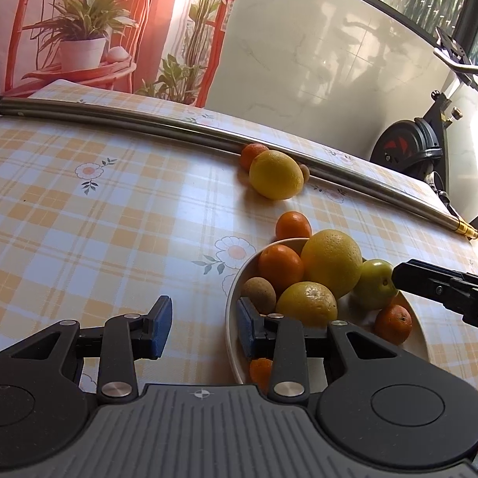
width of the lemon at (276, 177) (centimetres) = 6.2
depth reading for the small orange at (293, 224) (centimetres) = 26.6
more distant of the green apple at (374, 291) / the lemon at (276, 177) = lemon
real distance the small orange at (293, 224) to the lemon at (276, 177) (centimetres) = 6.4
